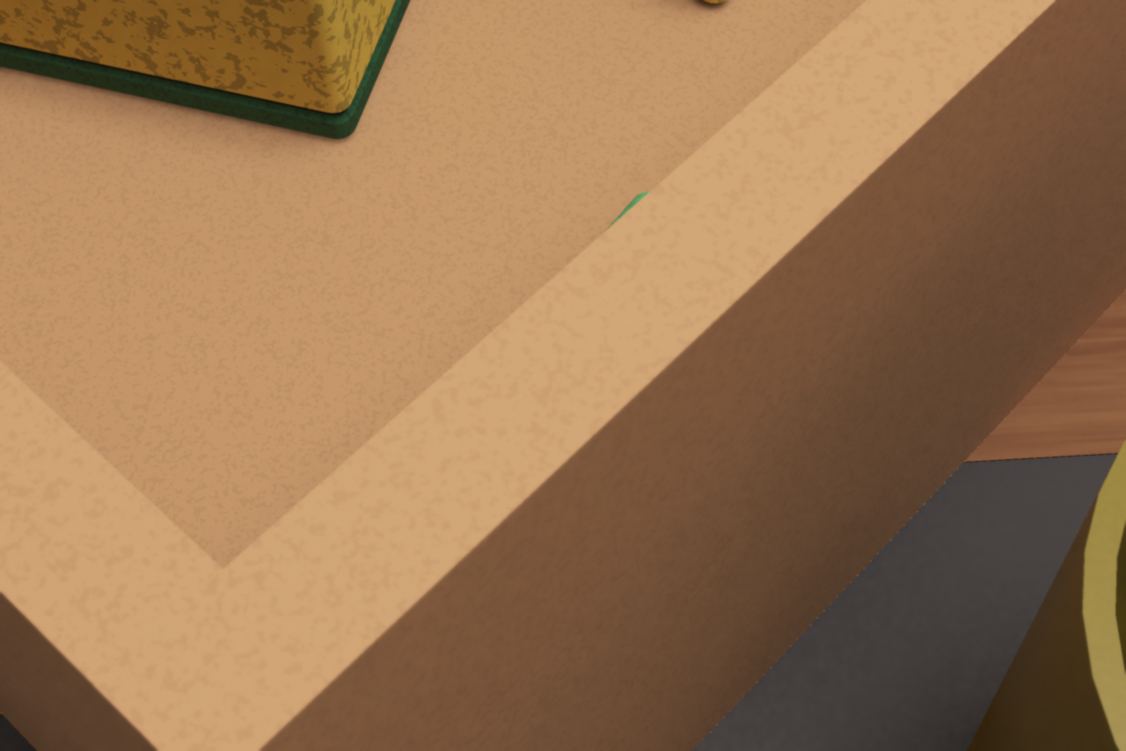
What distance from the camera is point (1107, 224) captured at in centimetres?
26.2

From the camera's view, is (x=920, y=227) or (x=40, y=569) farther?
(x=920, y=227)

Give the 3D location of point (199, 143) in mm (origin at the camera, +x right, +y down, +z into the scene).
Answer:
(-63, -40, 319)

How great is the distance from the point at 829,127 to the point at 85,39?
180 mm

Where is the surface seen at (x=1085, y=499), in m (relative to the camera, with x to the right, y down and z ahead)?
(0.080, 0.019, 0.286)

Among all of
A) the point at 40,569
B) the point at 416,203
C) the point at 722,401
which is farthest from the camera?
the point at 416,203

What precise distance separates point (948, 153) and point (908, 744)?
112mm

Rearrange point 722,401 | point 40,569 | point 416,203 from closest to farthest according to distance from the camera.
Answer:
point 40,569, point 722,401, point 416,203

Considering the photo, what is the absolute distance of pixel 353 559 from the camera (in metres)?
0.15

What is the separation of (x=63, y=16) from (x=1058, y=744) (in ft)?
0.68

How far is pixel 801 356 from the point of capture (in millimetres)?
187

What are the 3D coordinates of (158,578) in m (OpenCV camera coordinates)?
(-0.032, 0.016, 0.148)

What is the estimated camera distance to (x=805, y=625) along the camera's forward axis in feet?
0.89

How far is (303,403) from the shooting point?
29.2 centimetres

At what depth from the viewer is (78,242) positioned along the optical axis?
30.9cm

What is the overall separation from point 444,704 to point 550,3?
7.63 inches

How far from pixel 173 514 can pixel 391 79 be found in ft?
0.30

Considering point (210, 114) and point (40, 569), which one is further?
point (210, 114)

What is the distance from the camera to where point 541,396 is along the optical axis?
156 millimetres

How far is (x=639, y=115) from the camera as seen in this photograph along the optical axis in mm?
321

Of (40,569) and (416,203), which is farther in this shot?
(416,203)

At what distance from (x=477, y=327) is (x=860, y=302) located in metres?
0.12

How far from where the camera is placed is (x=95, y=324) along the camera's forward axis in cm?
30.0
